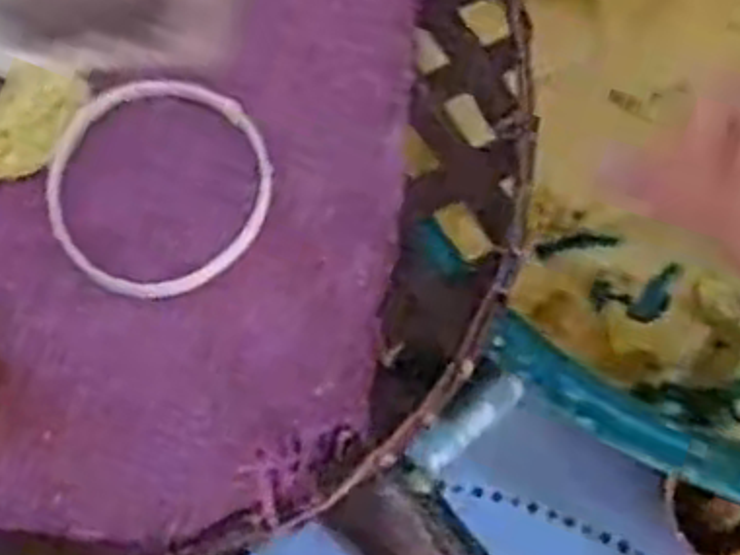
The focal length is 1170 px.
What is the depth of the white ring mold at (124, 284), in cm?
46.6
